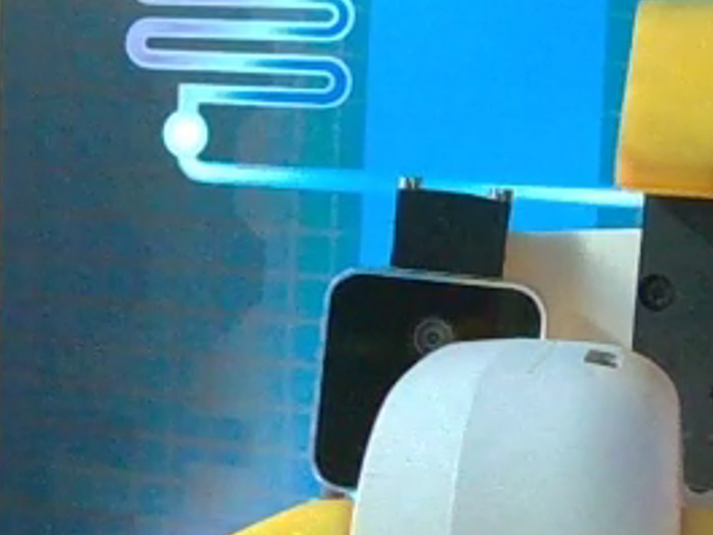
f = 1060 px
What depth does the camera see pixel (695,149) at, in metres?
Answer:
0.127 m.
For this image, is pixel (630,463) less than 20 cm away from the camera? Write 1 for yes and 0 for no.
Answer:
1
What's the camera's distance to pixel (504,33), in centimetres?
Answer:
81.4 cm.
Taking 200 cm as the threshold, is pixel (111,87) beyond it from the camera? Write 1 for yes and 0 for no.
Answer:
0
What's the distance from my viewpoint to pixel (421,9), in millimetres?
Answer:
834 mm.
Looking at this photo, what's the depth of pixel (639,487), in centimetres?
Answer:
7.7 cm.
